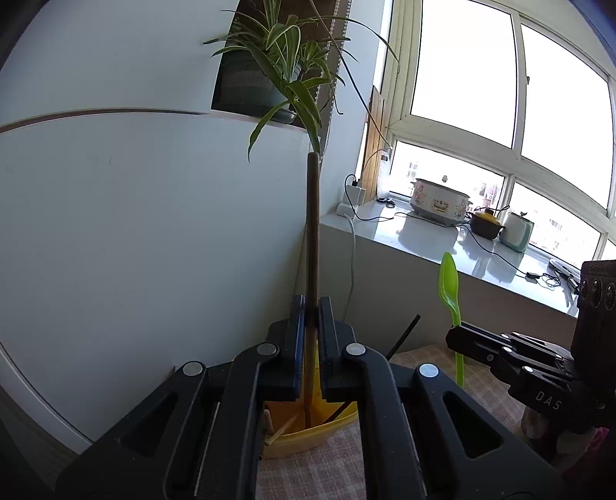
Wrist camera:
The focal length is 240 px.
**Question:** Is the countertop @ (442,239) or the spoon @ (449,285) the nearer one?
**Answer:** The nearer one is the spoon.

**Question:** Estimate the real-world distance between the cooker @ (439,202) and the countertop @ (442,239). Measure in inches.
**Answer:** Somewhere around 9.3 inches.

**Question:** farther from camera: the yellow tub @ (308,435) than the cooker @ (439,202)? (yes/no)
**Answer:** No.

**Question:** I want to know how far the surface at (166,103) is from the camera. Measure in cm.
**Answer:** I'd estimate 17.8 centimeters.

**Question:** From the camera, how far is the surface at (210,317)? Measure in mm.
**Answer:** It's about 359 millimeters away.

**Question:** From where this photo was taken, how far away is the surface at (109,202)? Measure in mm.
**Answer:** Maybe 163 millimeters.

